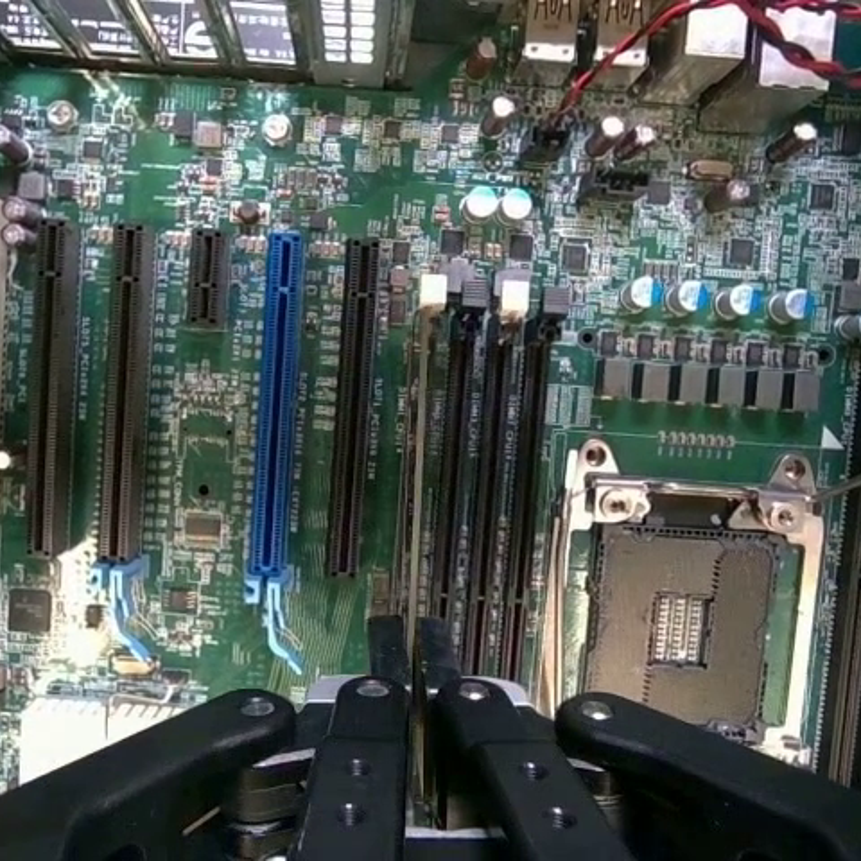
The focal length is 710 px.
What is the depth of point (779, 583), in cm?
19.6
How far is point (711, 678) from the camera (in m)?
0.197
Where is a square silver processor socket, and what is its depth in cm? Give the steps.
Pixel: (693, 608)
Edge pixels: (548, 576), (814, 601)
Size in the image = √((814 - 548)² + (601 - 576)²) = 267 px
Physical size ≈ 7.7 cm
Depth = focal length · physical size / size in the image = 710 · 7.7 / 267 = 20.5 cm
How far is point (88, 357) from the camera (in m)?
0.192
